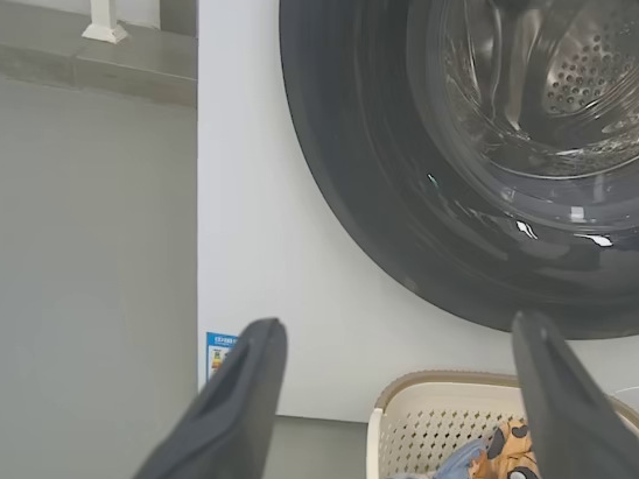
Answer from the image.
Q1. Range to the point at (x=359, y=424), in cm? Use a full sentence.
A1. From where the picture was taken, the point at (x=359, y=424) is about 63.9 cm away.

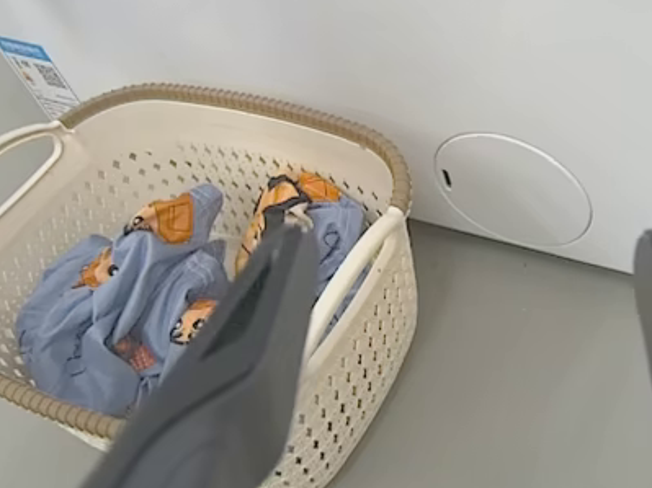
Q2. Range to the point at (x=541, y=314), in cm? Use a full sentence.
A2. From where the picture was taken, the point at (x=541, y=314) is about 52.3 cm away.

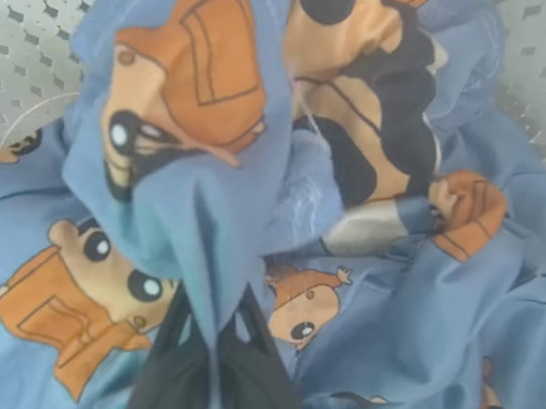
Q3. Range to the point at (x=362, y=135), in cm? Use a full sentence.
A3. From where the picture was taken, the point at (x=362, y=135) is about 14.6 cm away.

